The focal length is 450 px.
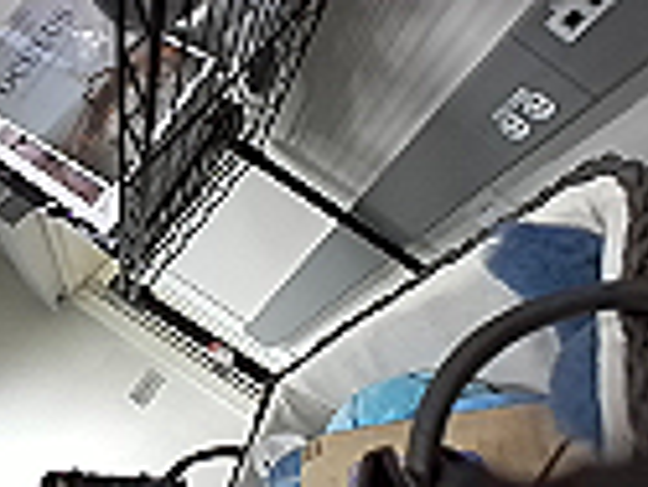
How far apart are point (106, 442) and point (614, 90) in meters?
2.725

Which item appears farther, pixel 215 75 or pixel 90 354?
pixel 90 354

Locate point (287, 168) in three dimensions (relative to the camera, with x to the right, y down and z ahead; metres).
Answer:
(-0.071, -0.147, 0.889)

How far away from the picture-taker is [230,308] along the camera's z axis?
1546 millimetres

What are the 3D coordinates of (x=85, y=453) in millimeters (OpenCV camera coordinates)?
(-1252, 1104, 2375)

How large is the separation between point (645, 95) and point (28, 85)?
2.228ft

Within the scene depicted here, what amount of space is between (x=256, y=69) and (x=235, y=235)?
619 millimetres

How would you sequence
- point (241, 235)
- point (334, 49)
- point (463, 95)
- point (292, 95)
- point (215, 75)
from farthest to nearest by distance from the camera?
point (241, 235) > point (292, 95) > point (334, 49) > point (463, 95) > point (215, 75)

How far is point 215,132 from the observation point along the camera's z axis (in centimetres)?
56.8

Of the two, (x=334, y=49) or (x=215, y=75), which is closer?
(x=215, y=75)

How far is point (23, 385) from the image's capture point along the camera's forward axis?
2400 mm

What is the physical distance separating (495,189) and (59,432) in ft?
8.497

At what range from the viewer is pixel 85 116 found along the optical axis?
471 millimetres

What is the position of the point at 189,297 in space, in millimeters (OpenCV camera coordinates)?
(-489, 198, 1649)

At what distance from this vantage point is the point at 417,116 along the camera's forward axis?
2.170 feet

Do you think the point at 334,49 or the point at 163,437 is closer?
the point at 334,49

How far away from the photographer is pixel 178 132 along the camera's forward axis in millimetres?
427

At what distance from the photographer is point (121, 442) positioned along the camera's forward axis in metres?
2.443

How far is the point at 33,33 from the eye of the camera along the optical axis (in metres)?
0.517

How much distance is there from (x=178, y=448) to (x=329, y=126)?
93.86 inches

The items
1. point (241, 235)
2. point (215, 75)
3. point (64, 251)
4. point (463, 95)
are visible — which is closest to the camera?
point (215, 75)

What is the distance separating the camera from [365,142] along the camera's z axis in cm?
74.6

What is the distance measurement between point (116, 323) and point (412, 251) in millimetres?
2245
